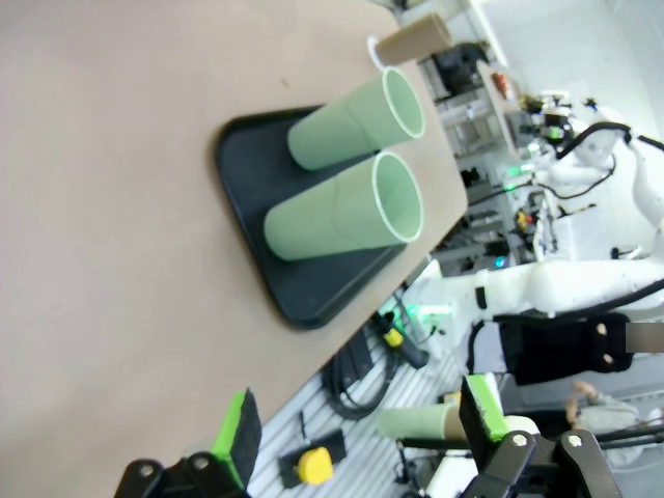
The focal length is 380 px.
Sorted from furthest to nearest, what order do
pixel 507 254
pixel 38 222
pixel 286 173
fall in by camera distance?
pixel 507 254
pixel 286 173
pixel 38 222

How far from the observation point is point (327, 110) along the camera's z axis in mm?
424

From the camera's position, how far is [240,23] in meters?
0.442

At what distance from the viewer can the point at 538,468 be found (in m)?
0.081

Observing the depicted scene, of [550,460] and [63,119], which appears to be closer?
[550,460]

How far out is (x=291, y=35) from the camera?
1.707ft

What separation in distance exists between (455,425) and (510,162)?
2082 millimetres

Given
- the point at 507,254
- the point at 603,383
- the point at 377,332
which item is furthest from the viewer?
the point at 603,383

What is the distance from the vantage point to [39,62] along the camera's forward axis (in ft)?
0.779

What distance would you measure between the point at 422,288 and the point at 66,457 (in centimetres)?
86.4

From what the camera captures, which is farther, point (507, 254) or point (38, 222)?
point (507, 254)

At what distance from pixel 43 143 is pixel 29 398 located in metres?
0.207

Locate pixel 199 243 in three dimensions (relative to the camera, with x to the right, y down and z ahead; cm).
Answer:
(-12.9, -1.1, 35.6)

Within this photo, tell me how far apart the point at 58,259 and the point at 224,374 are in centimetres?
18.9

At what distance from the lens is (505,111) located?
188.8 centimetres

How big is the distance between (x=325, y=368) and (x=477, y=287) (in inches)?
16.76

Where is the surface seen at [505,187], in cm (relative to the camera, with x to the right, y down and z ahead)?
(104.5, -40.5, 208.5)

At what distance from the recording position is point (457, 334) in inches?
36.09

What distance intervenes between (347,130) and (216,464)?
0.379m

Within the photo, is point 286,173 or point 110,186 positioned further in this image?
point 286,173

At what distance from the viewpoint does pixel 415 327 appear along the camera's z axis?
35.25 inches

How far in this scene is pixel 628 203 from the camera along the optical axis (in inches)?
134.12

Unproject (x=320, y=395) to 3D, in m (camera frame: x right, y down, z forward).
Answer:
(-0.020, 0.250, 0.641)
